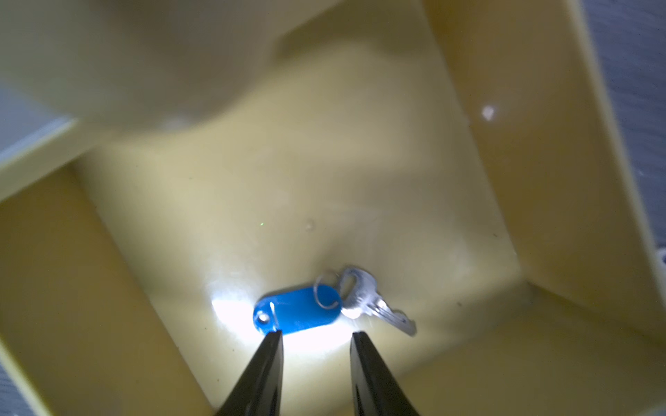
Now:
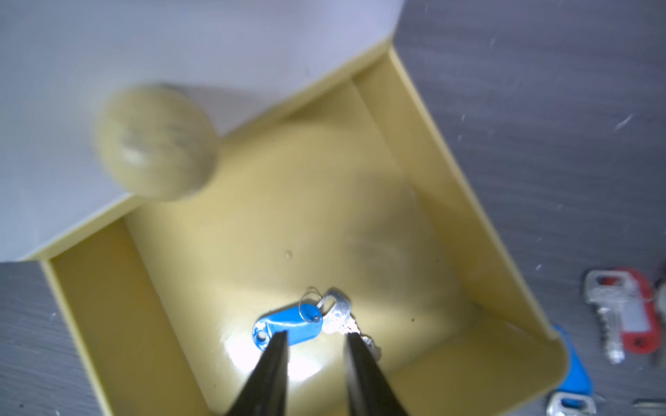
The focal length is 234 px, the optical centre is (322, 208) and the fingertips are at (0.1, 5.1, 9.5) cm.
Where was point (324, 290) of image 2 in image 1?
[343, 268]
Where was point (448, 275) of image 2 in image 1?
[501, 251]
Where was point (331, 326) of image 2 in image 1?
[353, 307]
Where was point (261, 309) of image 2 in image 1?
[267, 287]
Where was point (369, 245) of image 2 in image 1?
[413, 216]
